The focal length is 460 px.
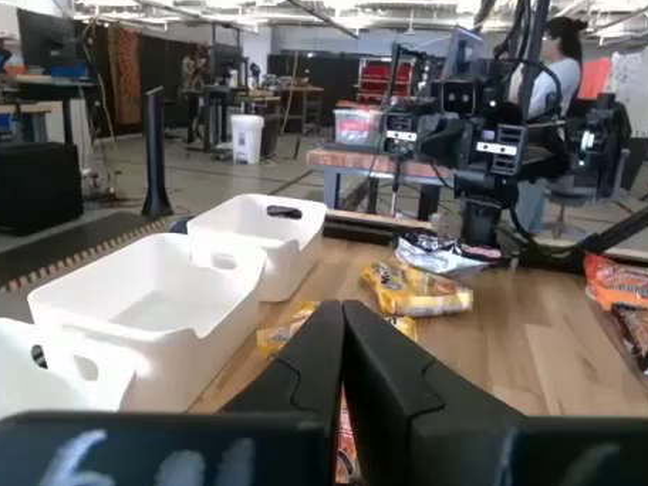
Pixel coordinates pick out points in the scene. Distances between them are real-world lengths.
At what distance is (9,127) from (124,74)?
5.369ft

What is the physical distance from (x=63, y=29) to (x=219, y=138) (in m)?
2.16

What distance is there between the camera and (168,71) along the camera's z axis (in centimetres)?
516.9

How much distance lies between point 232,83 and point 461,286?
5329 mm

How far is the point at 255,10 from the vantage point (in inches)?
201.16

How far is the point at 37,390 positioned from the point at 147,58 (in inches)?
215.51

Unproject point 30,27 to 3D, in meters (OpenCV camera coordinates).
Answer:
(-2.496, -1.832, 3.772)

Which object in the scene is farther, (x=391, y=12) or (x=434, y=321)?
(x=391, y=12)

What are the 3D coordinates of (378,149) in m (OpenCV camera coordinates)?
(0.213, -0.366, 1.825)

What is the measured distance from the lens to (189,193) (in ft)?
13.27

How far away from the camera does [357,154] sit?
5.818 feet

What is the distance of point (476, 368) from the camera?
44.6 centimetres

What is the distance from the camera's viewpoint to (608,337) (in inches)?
20.62

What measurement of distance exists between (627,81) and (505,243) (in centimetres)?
528.9

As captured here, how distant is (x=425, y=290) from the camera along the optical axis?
0.54 m

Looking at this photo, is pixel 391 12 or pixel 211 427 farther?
pixel 391 12

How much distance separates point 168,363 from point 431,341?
0.28 metres

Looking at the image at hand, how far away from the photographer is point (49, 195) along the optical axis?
3.19 m

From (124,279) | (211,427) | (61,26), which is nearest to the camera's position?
(211,427)

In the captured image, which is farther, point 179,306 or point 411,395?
point 179,306

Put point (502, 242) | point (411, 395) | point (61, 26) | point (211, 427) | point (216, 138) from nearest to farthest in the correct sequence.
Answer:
1. point (211, 427)
2. point (411, 395)
3. point (502, 242)
4. point (61, 26)
5. point (216, 138)

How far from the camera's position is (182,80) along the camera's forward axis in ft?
17.24

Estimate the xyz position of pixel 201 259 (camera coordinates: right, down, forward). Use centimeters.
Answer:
(-13.3, 1.8, 49.3)
